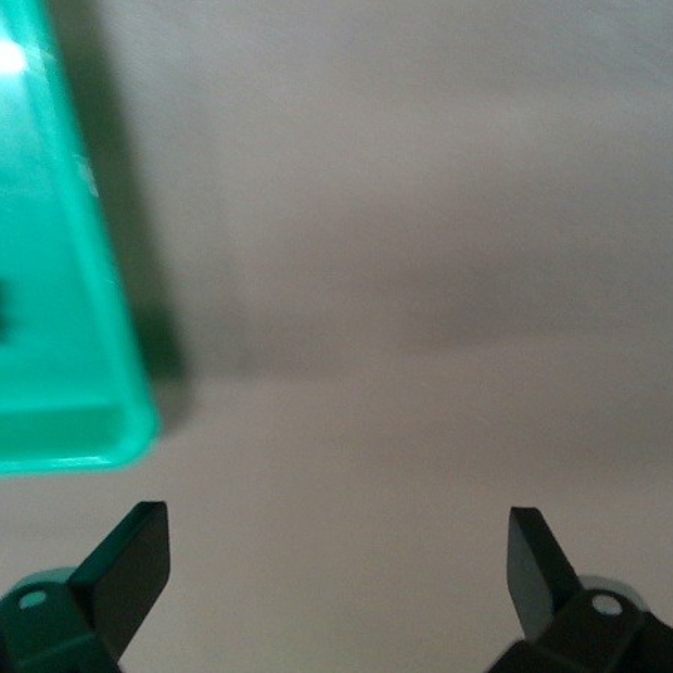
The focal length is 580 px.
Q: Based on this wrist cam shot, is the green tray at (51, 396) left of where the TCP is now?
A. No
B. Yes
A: B.
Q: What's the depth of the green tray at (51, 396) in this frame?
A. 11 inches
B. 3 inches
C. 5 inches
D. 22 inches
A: A.
